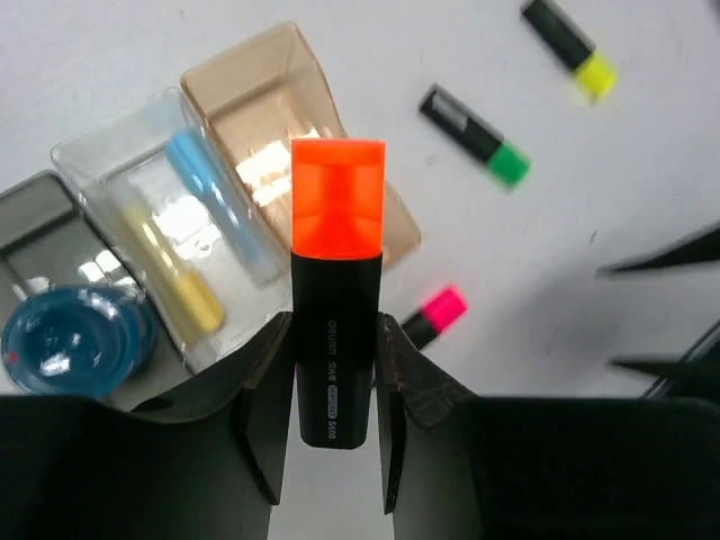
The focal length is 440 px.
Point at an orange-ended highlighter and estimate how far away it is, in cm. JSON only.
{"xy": [339, 173], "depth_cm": 11.6}
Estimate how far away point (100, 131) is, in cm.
30.1
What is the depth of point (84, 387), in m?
0.232
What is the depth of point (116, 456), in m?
0.040
